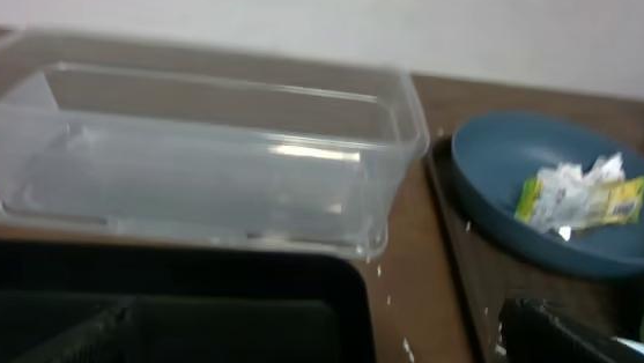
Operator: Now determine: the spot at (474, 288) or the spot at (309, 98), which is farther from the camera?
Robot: The spot at (309, 98).
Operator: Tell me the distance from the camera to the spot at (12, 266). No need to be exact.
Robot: 0.23 m.
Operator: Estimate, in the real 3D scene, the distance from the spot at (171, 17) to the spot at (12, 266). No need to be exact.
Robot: 0.43 m.
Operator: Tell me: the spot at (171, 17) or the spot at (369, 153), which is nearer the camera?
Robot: The spot at (369, 153).
